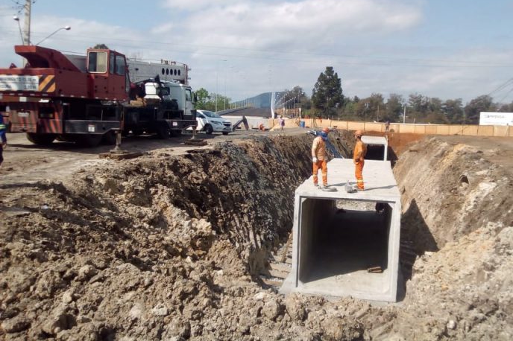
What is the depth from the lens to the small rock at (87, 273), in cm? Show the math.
Edges: (77, 272), (97, 272)
Actual size parallel to the image plane ≈ 28.9 cm
Apparent size = 97 - 77 = 20 px
Focal length ≈ 430 px
Distance = focal length · actual size / apparent size = 430 · 28.9 / 20 = 621.4 cm
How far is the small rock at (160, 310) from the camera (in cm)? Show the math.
Edges: (151, 310), (168, 310)
Actual size parallel to the image plane ≈ 23.7 cm
Apparent size = 168 - 151 = 17 px
Distance = focal length · actual size / apparent size = 430 · 23.7 / 17 = 599.5 cm
